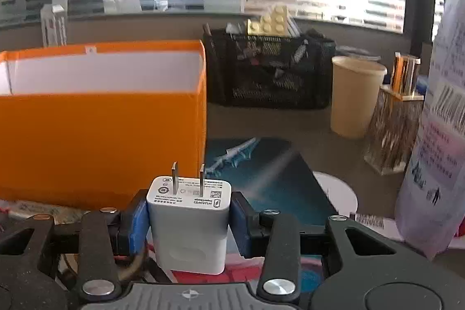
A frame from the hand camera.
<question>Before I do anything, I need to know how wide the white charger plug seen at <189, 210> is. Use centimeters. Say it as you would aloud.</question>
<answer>three centimetres</answer>
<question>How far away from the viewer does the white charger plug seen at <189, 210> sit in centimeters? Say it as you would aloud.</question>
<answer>twelve centimetres</answer>
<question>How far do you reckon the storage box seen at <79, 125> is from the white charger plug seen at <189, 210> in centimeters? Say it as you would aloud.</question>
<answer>twelve centimetres</answer>
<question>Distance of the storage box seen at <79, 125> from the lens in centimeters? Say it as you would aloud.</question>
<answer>twenty centimetres</answer>
